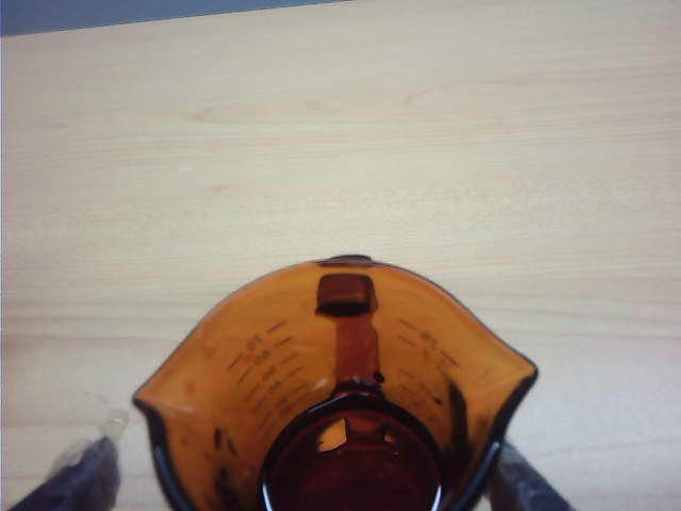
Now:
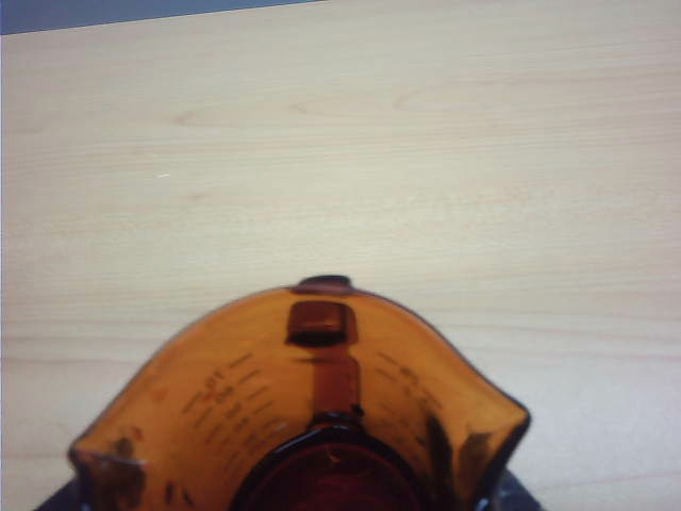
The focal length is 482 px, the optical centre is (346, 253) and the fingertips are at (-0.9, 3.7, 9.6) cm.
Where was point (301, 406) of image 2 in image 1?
[326, 373]
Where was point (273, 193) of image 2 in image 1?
[291, 185]
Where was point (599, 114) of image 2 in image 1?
[602, 112]
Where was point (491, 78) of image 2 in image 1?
[496, 77]
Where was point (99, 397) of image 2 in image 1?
[135, 370]
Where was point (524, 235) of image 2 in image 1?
[530, 226]
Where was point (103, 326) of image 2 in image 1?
[135, 307]
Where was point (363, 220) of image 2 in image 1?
[377, 211]
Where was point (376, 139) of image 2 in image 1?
[387, 136]
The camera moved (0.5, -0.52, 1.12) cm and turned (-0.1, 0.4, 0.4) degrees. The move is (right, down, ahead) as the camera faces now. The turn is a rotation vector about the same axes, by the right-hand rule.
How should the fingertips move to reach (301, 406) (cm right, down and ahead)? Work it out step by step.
Match in image 1: (326, 373)
Lens distortion: small
With the camera's turn undone = (326, 373) rotated by (0.1, -0.4, -0.4) degrees = (323, 372)
Parallax in y = 372 - 406 = -34 px
Pixels from centre = 372 - 253 = 119 px
Depth = (focal length × move down - pixels from centre × move ahead) / parallax = (482 × (-0.52) - 119 × 1.12) / (-34) = (-250.64 - 133.28) / (-34) = -383.92 / (-34) = 11.3 cm
Right of the camera = (x - centre x) × depth / focal length = (301 - 346) × 11.3 / 482 = -1.1 cm
Down from the camera = (y - centre y) × depth / focal length = (406 - 253) × 11.3 / 482 = 3.6 cm
From the fingertips = (right, down, depth) - fingertips = (-1.1, 3.6, 11.3) - (-0.9, 3.7, 9.6) = (-0.2, -0.1, 1.7) cm
Between the fingers? no
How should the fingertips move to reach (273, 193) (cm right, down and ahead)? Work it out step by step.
Match in image 1: (291, 185)
Lens distortion: small
With the camera's turn undone = (291, 185) rotated by (0.1, -0.4, -0.4) degrees = (287, 184)
Parallax in x = 287 - 273 = 14 px
Pixels from centre = 287 - 346 = -59 px
Depth = (focal length × move right - pixels from centre × move ahead) / parallax = (482 × 0.5 - (-59) × 1.12) / 14 = (241 - (-66.08)) / 14 = 307.08 / 14 = 21.9 cm
Right of the camera = (x - centre x) × depth / focal length = (273 - 346) × 21.9 / 482 = -3.3 cm
Down from the camera = (y - centre y) × depth / focal length = (193 - 253) × 21.9 / 482 = -2.7 cm
From the fingertips = (right, down, depth) - fingertips = (-3.3, -2.7, 21.9) - (-0.9, 3.7, 9.6) = (-2.4, -6.4, 12.3) cm
Between the fingers? no
